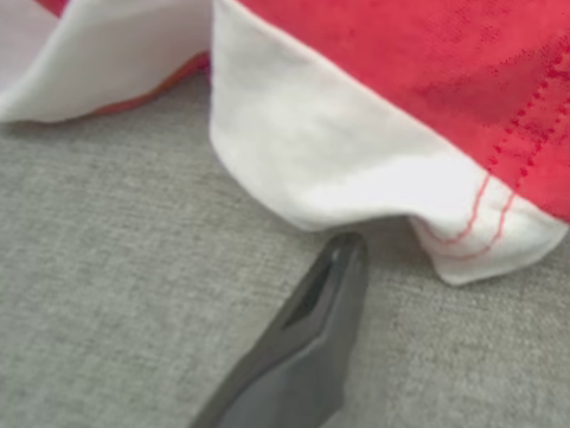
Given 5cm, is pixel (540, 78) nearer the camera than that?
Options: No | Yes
No

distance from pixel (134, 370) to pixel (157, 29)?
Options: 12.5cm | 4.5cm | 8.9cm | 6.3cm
6.3cm

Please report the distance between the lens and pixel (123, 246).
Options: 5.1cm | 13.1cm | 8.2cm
13.1cm

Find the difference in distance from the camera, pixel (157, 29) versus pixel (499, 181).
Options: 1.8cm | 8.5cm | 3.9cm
3.9cm

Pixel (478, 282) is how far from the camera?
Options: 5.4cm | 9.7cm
9.7cm

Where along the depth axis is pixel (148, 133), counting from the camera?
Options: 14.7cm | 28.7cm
14.7cm

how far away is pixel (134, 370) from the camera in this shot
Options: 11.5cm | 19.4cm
11.5cm

